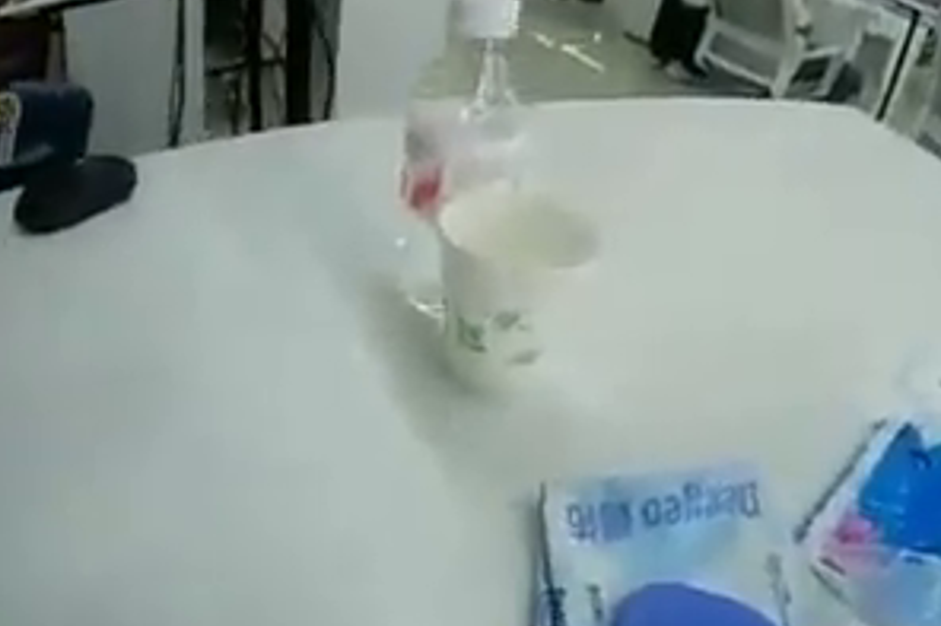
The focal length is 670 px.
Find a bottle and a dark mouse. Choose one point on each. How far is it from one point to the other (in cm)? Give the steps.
Bottle: pixel (462, 141), depth ≈ 30.7 cm
Dark mouse: pixel (87, 189), depth ≈ 39.6 cm
Gap across the image ≈ 29.0 cm
Depth gap = 39.6 − 30.7 = 8.9 cm
Straight-line distance = √(gap across the image² + depth gap²) = √(29.0² + 8.9²) = 30.3 cm
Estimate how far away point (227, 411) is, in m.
0.300
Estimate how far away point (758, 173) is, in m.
0.631
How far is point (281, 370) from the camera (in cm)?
32.7
